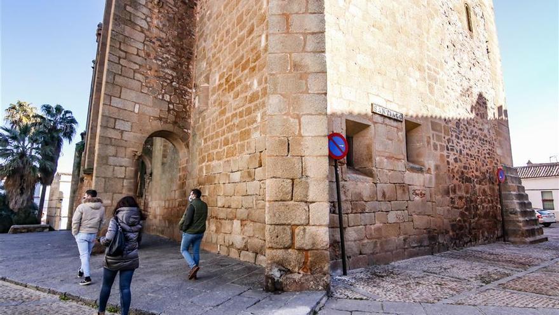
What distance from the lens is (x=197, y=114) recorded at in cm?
823

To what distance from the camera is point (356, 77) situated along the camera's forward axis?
5.79 m

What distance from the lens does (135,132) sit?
754 cm

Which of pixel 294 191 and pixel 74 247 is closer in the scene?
pixel 294 191

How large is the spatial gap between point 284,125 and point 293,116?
0.54 ft

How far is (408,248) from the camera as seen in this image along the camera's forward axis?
237 inches

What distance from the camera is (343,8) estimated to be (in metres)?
5.86

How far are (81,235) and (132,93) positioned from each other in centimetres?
431

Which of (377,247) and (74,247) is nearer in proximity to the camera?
(377,247)

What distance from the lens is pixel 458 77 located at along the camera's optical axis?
28.6ft

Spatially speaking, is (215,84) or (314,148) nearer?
(314,148)

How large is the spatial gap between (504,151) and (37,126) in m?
24.6

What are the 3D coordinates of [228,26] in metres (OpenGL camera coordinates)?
(-1.22, 3.17, -7.08)

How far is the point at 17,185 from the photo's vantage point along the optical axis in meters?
16.4

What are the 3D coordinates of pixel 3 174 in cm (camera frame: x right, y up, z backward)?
(-1524, -91, -1616)

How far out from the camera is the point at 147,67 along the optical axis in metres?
7.96

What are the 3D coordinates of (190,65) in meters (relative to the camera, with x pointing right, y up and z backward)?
(-2.68, 2.77, -8.85)

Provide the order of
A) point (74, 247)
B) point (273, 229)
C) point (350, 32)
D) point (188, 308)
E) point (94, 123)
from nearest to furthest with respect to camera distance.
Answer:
point (188, 308) → point (273, 229) → point (350, 32) → point (74, 247) → point (94, 123)

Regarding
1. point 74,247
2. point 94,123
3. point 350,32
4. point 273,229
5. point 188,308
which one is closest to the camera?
point 188,308

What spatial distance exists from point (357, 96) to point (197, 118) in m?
4.57

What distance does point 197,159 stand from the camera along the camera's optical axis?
777cm

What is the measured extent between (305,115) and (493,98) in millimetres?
9904

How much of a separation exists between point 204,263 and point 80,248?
6.43 ft
